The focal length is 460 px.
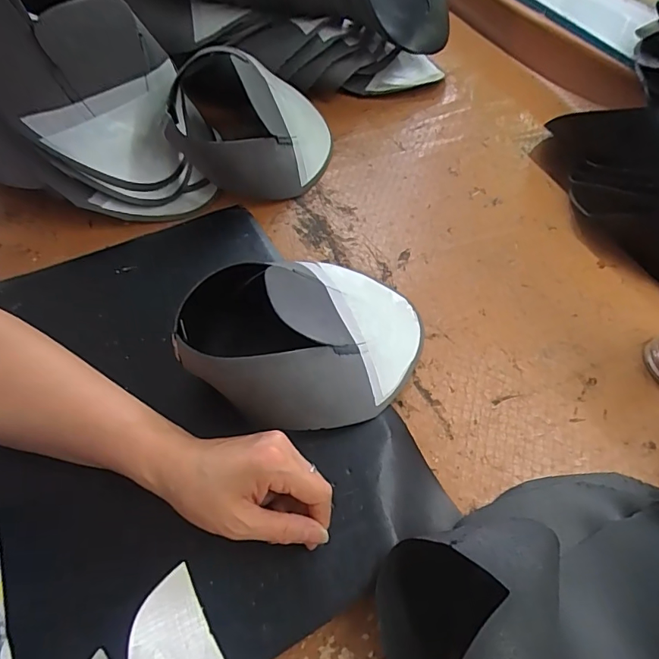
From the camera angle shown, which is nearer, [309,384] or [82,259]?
[309,384]

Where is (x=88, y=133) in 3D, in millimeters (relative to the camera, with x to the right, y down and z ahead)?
(-247, -200, 490)

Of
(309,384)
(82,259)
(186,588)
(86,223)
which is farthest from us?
(86,223)

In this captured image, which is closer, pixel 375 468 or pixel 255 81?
pixel 375 468

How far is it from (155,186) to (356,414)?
0.354 meters

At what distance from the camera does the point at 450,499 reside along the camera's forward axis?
0.391m

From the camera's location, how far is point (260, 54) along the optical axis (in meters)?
0.634

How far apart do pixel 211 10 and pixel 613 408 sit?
69.1cm

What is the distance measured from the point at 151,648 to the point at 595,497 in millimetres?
362

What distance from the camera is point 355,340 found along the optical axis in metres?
0.430

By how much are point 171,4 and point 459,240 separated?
464 mm

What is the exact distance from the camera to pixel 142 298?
466 millimetres

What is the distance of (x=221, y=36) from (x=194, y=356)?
0.486 metres

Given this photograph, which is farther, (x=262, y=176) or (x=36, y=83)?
(x=262, y=176)

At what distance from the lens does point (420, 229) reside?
0.570 metres

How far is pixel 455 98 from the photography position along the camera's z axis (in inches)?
28.97

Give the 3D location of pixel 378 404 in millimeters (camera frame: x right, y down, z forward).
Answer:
(44, 67, 410)

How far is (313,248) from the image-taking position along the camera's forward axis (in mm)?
540

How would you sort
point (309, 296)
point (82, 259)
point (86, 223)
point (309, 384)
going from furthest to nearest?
point (86, 223) > point (82, 259) > point (309, 296) > point (309, 384)

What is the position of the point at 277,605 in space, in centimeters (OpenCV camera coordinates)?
(-3.7, 19.5, 32.3)

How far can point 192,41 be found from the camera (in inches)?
24.26

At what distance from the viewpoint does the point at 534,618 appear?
290 mm

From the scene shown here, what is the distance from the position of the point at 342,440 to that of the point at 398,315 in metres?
0.162
